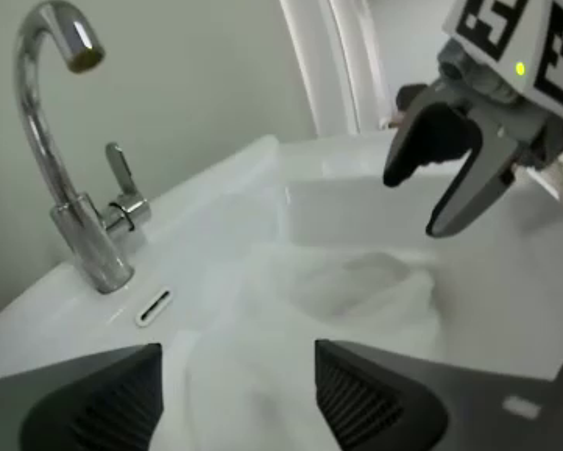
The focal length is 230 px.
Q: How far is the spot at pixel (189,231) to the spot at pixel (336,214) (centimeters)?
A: 23.0 centimeters
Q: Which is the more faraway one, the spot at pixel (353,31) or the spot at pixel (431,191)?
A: the spot at pixel (353,31)
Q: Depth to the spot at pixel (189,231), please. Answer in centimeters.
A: 32.3 centimeters
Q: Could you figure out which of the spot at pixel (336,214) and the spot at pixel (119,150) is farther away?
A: the spot at pixel (336,214)
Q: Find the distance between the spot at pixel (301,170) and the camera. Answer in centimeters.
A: 45.3 centimeters
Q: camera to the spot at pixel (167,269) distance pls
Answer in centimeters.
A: 25.7 centimeters
